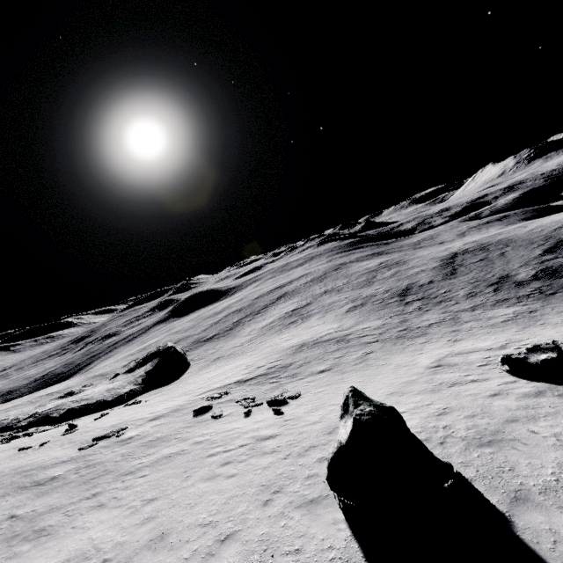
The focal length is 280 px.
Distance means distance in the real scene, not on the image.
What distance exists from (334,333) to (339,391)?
15841 mm

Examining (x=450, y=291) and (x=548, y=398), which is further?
(x=450, y=291)

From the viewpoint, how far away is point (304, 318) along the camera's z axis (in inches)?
1927

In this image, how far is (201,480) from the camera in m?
10.2

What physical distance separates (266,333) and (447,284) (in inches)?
1171

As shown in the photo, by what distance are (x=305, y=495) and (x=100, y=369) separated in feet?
283

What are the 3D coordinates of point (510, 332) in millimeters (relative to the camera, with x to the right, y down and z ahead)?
(17286, 3816, 21234)

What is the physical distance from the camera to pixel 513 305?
27562 mm

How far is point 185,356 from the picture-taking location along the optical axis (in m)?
51.5

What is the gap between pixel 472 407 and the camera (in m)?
11.4

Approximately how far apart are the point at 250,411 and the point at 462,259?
4650 centimetres

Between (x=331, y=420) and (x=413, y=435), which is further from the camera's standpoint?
(x=331, y=420)

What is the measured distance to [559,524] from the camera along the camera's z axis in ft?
18.7

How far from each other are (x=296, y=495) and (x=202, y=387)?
21.3m

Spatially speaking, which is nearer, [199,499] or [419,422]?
[199,499]

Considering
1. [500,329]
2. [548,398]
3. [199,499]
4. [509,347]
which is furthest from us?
[500,329]

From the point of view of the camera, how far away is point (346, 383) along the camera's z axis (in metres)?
18.0

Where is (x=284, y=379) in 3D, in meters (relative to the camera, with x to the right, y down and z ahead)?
(0.25, 7.87, 22.58)

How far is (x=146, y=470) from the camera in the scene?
12180 millimetres

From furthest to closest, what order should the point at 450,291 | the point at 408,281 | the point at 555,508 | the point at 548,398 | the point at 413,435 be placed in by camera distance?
the point at 408,281 → the point at 450,291 → the point at 548,398 → the point at 413,435 → the point at 555,508

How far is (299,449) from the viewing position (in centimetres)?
1070

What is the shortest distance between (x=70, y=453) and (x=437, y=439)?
20.0 metres

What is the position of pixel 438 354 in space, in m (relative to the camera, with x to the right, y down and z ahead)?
(10.87, 5.08, 19.48)
